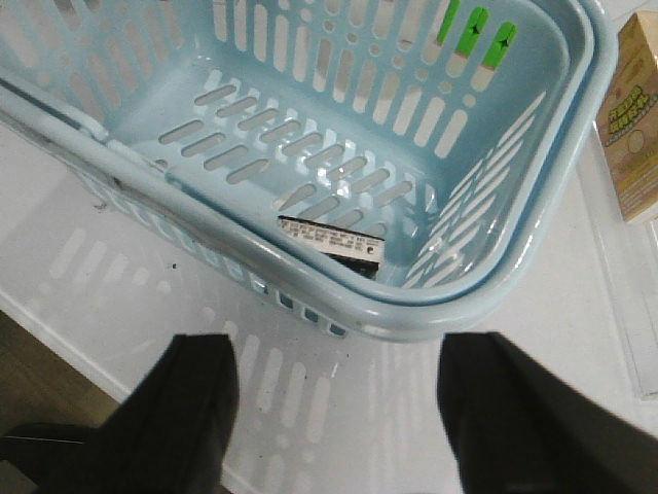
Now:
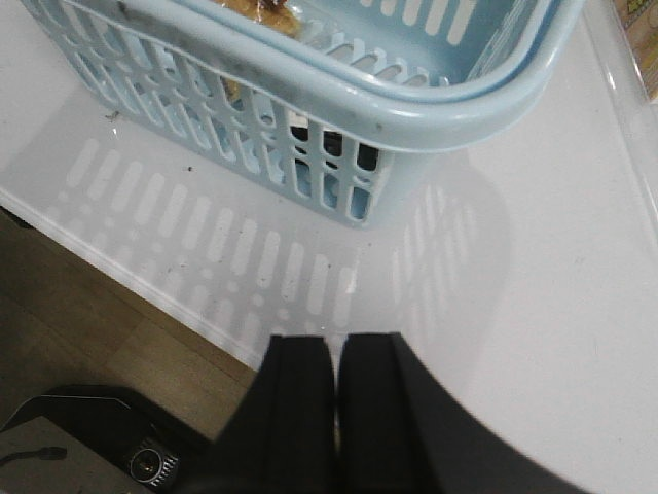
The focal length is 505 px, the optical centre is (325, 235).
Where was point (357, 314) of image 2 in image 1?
[330, 429]
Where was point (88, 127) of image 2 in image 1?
[77, 215]
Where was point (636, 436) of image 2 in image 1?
out of view
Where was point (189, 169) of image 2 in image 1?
[173, 266]
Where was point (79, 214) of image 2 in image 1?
[59, 308]
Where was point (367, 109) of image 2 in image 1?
[347, 308]
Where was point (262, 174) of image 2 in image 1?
[246, 283]
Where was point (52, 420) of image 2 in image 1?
[16, 464]
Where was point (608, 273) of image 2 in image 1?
hidden
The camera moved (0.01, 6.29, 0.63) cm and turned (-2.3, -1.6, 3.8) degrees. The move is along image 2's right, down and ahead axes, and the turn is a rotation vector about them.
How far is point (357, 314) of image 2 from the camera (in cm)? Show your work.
Match in image 1: (330, 429)
Lens distortion: small
Without the rotation = (330, 429) rotated by (2.3, 1.6, -3.8) degrees = (356, 405)
Disparity in y = 405 − 314 = 91 px
Pixels from centre = 405 − 235 = 170 px
Depth = (focal length × move down − pixels from centre × move ahead) ÷ disparity = (505 × 6.29 − 170 × 0.63) ÷ 91 = (3176.45 − 107.1) ÷ 91 = 3069.35 ÷ 91 = 33.7 cm
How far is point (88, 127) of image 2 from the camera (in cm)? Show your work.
Match in image 1: (77, 215)
Lens distortion: small
Without the rotation = (77, 215) rotated by (2.3, 1.6, -3.8) degrees = (92, 211)
Disparity in y = 211 − 127 = 84 px
Pixels from centre = 211 − 235 = -24 px
Depth = (focal length × move down − pixels from centre × move ahead) ÷ disparity = (505 × 6.29 − (-24) × 0.63) ÷ 84 = (3176.45 − (-15.12)) ÷ 84 = 3191.57 ÷ 84 = 38.0 cm
